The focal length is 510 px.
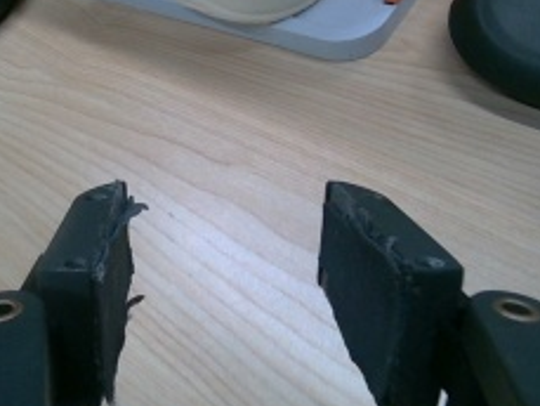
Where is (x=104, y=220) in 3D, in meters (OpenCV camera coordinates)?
(-0.028, 0.003, 0.085)

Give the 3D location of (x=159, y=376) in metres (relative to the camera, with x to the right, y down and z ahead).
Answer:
(-0.041, 0.063, 0.184)

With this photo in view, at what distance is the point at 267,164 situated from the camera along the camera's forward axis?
0.743 feet

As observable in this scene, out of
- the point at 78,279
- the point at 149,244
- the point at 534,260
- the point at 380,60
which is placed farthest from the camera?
the point at 380,60

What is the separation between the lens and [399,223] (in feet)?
0.293

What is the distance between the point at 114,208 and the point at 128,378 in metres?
0.117

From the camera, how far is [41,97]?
277 millimetres

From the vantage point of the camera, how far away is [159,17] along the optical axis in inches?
11.60

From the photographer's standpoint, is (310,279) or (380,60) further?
(380,60)

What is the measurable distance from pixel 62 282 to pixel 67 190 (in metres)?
0.183

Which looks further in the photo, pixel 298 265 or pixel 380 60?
pixel 380 60

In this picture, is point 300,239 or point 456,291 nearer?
point 456,291

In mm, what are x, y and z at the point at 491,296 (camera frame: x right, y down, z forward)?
(30, 13, 77)

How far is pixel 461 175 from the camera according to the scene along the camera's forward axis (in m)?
0.209

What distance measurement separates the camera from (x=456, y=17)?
22.7cm

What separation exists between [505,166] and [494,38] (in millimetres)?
50

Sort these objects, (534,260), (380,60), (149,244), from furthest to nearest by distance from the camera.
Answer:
(380,60) → (149,244) → (534,260)

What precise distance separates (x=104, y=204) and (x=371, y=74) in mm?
180

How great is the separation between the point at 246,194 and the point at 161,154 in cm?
5.0

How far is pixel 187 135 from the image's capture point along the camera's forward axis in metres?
0.243

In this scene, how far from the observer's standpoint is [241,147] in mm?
233

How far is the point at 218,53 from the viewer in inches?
10.62

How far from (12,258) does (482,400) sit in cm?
20.9
